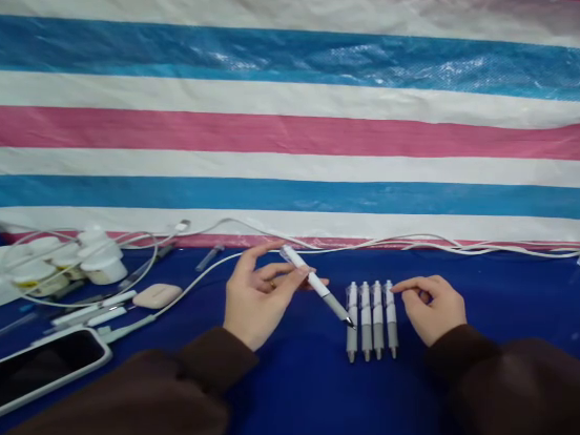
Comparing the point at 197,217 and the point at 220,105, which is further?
the point at 197,217

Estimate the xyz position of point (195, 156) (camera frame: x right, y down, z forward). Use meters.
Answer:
(-0.135, -0.122, 0.565)

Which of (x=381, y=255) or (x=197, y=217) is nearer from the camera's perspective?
(x=381, y=255)

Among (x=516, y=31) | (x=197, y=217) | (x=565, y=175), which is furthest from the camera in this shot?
(x=197, y=217)

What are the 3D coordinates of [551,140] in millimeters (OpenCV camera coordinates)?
(388, -157, 417)

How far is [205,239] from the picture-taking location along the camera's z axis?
622 millimetres

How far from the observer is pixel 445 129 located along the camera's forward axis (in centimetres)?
44.6

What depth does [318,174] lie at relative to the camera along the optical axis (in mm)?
539

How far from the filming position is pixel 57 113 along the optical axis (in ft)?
1.808

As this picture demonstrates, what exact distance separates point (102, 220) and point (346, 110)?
0.497 meters

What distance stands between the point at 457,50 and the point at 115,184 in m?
0.564

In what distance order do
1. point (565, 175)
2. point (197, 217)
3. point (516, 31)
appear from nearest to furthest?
point (516, 31), point (565, 175), point (197, 217)

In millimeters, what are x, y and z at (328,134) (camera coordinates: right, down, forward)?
(59, -163, 495)

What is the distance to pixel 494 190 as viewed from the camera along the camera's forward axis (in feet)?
1.596

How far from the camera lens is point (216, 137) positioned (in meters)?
0.536

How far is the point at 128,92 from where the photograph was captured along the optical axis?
52.0 centimetres

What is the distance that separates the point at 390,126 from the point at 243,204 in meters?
0.302

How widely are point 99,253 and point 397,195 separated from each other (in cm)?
43.4

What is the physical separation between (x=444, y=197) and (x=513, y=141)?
0.511 feet

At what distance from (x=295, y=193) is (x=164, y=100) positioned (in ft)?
0.791

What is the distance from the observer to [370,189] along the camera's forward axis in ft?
1.777

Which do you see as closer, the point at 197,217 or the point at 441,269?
the point at 441,269

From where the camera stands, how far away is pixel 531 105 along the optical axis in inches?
14.36
